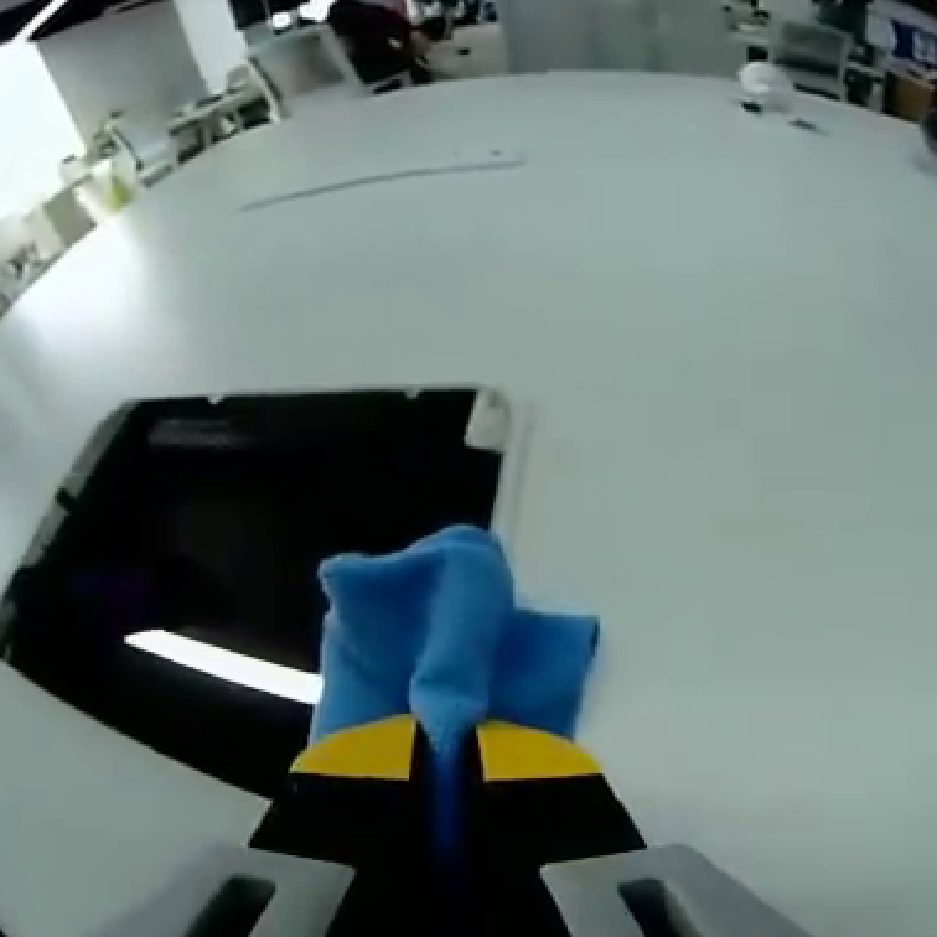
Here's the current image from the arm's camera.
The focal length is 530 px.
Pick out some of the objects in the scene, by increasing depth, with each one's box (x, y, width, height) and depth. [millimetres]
1. small white object: [464, 389, 47, 65], 191 mm
2. office chair: [248, 25, 121, 94], 1601 mm

